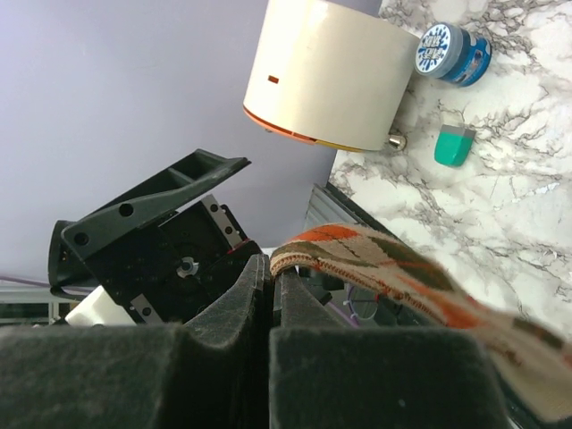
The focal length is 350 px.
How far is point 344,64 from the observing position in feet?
1.49

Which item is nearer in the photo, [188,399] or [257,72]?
[188,399]

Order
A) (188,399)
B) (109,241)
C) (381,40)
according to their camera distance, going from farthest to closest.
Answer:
1. (381,40)
2. (109,241)
3. (188,399)

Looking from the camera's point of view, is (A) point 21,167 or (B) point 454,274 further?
(A) point 21,167

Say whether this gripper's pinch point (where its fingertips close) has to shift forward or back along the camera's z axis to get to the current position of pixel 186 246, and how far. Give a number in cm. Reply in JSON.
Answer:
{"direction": "forward", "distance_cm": 10.5}

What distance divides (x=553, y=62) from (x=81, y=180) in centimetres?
75.6

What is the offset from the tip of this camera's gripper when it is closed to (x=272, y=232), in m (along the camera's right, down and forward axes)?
(-0.035, 0.020, 0.725)

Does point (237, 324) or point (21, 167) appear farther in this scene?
point (21, 167)

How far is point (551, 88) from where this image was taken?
14.75 inches

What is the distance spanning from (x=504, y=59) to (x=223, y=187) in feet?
1.83

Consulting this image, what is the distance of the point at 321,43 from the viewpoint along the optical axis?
44.4cm

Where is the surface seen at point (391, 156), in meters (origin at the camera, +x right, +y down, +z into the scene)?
(0.180, -0.105, 0.611)

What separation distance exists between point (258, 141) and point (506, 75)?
474 mm

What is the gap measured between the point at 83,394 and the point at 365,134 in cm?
52.1

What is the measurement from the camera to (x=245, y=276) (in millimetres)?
114

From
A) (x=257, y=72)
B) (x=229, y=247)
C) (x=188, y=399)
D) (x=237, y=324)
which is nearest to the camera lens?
(x=188, y=399)

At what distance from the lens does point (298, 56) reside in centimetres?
45.8

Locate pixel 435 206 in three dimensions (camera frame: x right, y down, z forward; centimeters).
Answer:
(21.5, -1.6, 51.1)

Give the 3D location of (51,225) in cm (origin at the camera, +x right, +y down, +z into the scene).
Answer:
(-47.1, 1.7, 68.7)

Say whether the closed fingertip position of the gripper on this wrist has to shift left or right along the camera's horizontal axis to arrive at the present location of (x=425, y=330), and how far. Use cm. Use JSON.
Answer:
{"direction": "right", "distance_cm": 1.9}

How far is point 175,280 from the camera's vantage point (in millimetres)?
244

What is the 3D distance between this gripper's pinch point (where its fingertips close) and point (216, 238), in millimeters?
126

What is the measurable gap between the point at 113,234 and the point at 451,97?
0.48 metres

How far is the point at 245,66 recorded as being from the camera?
69.0 centimetres

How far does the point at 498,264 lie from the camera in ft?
1.36

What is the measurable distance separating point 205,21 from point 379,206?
464 mm

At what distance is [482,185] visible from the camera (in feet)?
1.46
